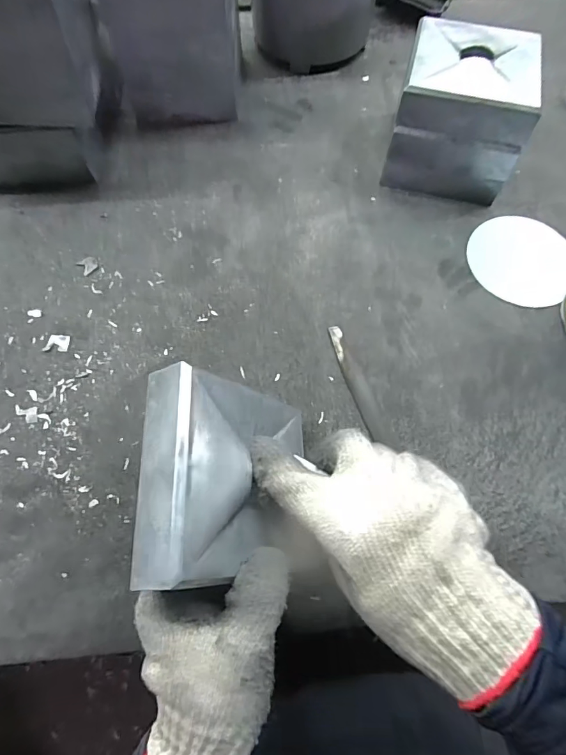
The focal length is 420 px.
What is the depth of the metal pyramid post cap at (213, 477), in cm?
28.4
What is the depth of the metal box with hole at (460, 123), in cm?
46.3
